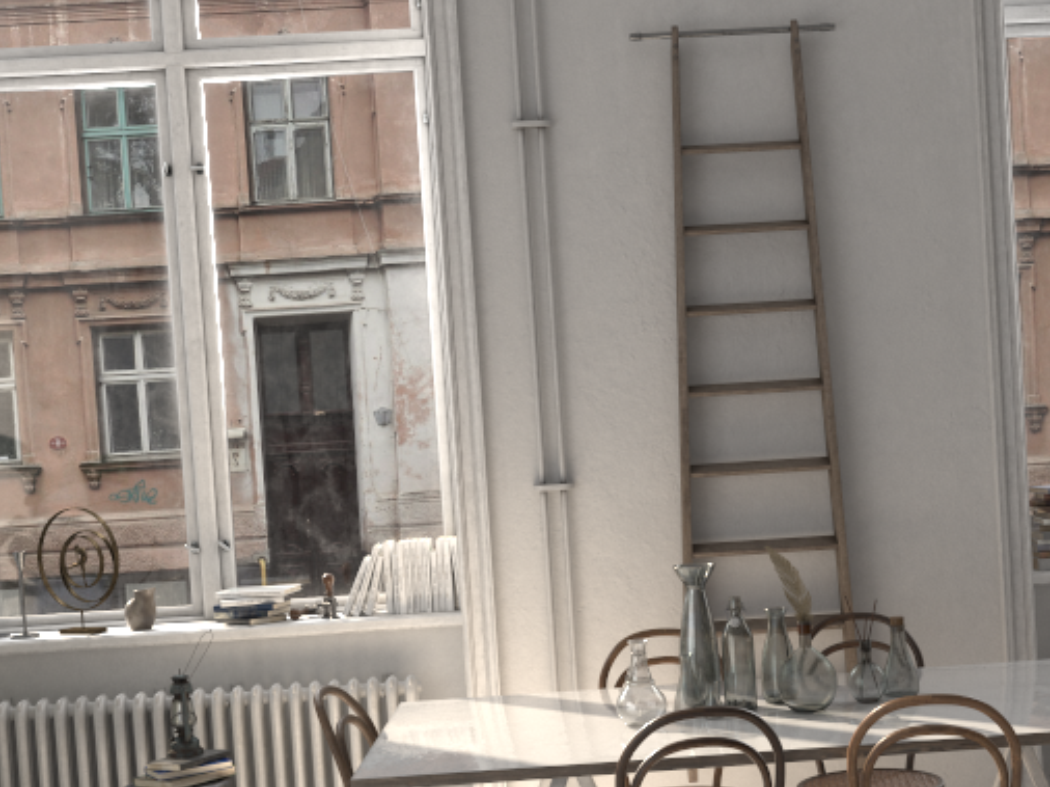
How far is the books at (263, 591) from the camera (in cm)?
625.8
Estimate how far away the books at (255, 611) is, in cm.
625.3
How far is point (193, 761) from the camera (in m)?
5.706
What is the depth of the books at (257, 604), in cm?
625.1
